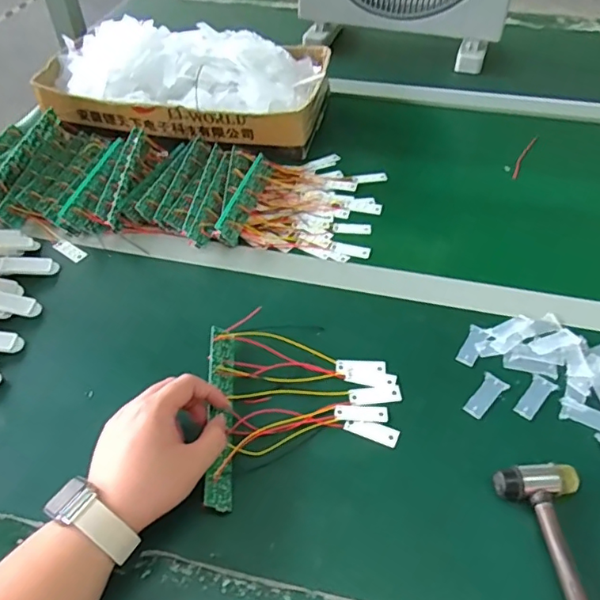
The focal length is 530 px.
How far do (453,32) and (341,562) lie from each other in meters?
0.902

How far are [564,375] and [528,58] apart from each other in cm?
73.1

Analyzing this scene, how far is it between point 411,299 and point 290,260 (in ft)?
0.478

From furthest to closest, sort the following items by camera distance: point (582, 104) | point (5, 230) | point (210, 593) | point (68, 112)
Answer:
point (582, 104) → point (68, 112) → point (5, 230) → point (210, 593)

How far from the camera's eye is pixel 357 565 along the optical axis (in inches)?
15.57

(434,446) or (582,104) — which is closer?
(434,446)

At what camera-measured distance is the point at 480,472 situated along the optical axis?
1.445ft

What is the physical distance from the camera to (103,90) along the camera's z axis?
78.9cm

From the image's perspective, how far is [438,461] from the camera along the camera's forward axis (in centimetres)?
44.5

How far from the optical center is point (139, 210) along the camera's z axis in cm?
63.7

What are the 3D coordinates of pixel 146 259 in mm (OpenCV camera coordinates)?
(-179, -47, 617)

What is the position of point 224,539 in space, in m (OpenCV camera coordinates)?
(-0.058, 0.184, 0.407)

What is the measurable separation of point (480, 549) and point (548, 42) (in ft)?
3.238

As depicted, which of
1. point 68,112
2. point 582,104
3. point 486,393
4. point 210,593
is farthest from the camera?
point 582,104

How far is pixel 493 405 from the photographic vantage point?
478mm

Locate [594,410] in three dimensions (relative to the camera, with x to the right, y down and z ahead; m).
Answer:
(0.264, 0.099, 0.472)

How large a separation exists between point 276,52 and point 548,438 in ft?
2.134

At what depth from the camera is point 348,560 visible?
397mm

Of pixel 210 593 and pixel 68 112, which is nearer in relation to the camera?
pixel 210 593

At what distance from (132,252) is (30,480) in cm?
27.5

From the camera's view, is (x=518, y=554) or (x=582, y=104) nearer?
(x=518, y=554)

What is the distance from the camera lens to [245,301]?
0.552 meters

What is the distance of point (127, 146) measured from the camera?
71.4 centimetres
